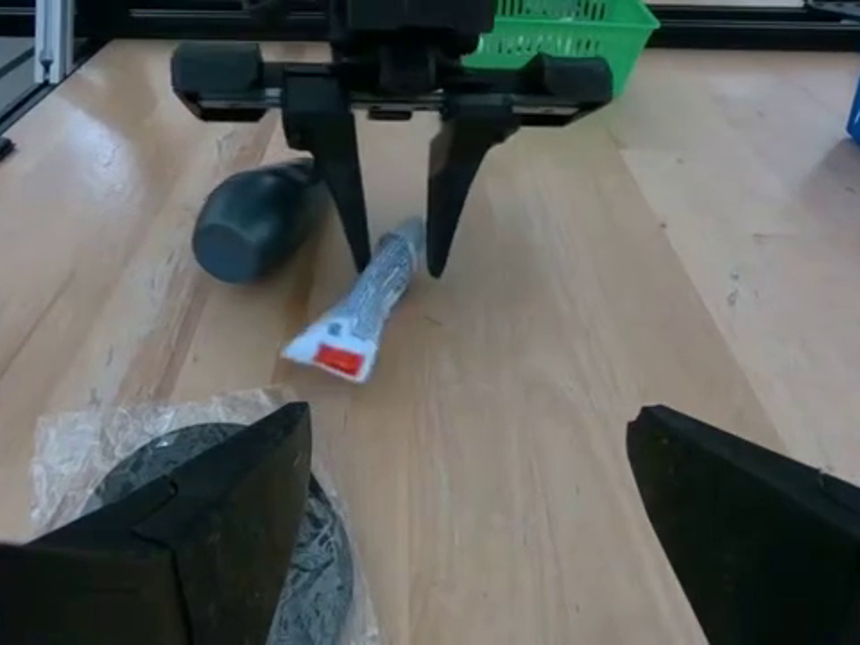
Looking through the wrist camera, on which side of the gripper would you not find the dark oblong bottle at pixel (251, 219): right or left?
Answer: Right
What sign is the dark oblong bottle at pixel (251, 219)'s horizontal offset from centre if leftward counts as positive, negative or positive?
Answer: Positive
